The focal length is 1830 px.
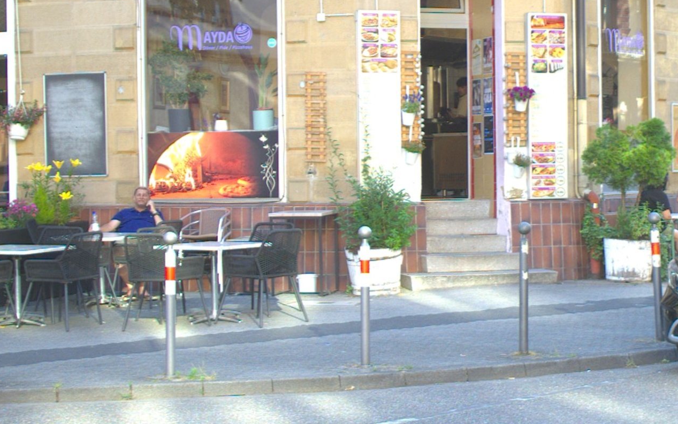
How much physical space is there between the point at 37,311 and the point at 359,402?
20.4 ft

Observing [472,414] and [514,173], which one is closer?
[472,414]

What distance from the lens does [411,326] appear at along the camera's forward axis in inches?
660

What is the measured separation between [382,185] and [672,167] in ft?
10.7

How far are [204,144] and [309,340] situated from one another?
5546 mm

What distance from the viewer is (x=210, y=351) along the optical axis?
600 inches

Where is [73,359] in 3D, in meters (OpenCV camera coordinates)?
(-2.14, 1.18, 14.88)

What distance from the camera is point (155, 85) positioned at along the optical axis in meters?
21.2

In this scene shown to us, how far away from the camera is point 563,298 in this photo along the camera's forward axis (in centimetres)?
1908

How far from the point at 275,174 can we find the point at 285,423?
9274 mm

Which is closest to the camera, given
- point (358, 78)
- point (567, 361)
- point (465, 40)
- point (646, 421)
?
point (646, 421)

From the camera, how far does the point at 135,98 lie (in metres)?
21.2

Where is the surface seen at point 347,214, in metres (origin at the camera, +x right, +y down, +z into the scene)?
(0.10, 0.03, 19.95)

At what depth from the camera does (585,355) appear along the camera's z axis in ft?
47.0

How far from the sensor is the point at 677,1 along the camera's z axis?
75.2 feet

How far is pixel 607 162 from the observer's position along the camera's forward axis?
20.6 meters

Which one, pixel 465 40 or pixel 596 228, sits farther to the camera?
pixel 465 40

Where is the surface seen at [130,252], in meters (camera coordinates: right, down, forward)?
(-2.20, 0.42, 19.46)

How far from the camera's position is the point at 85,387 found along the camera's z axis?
1320 cm

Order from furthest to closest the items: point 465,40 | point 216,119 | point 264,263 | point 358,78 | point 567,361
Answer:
point 465,40
point 216,119
point 358,78
point 264,263
point 567,361

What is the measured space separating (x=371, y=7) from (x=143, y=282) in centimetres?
390

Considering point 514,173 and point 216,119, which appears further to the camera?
point 216,119

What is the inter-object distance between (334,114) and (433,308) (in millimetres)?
3120
